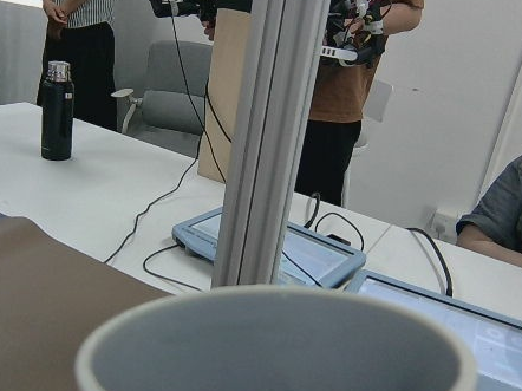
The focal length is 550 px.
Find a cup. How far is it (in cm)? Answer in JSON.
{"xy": [248, 375], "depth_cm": 16.0}
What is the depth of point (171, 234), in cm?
101.0
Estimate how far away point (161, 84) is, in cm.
264.5
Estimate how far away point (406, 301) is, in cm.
85.3
